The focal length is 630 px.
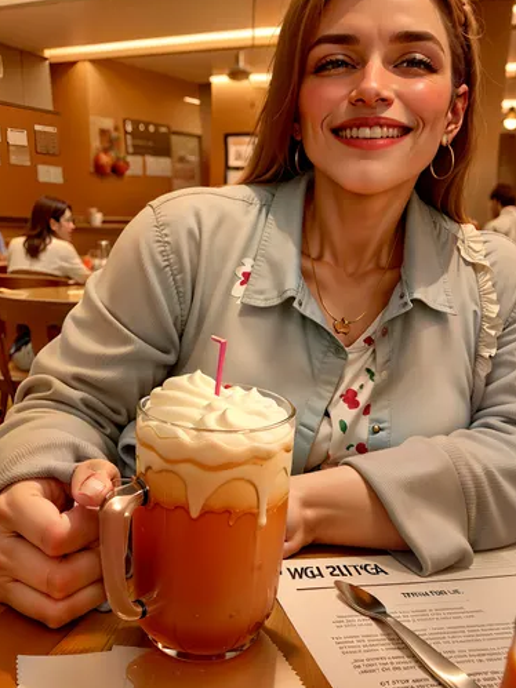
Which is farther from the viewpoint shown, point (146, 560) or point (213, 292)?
point (213, 292)

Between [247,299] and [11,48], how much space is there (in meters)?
9.20

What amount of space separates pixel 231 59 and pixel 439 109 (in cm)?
892

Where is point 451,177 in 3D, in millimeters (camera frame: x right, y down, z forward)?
(402, -346, 1337)

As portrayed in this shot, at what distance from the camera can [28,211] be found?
902cm

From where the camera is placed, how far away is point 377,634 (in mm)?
668

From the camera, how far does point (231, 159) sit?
10.00 meters

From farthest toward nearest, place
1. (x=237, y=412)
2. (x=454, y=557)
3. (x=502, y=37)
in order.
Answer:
1. (x=502, y=37)
2. (x=454, y=557)
3. (x=237, y=412)

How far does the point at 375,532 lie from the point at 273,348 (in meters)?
0.36

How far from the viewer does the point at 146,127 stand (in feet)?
34.0

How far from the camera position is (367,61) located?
43.0 inches

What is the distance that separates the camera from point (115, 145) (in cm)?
998

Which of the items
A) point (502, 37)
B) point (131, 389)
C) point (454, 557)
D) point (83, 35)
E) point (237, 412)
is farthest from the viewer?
point (83, 35)

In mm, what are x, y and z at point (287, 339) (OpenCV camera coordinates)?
(51, -7, 1099)

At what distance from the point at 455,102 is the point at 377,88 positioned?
28 cm

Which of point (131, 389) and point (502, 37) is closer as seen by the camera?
point (131, 389)

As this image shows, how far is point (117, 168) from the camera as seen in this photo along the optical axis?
1006 cm

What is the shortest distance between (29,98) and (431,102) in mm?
9162

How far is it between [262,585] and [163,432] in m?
0.19

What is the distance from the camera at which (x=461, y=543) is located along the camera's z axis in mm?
852

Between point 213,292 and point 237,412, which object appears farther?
point 213,292

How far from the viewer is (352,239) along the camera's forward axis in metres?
1.24

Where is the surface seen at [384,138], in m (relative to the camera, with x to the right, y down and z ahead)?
(0.21, -0.35, 1.09)
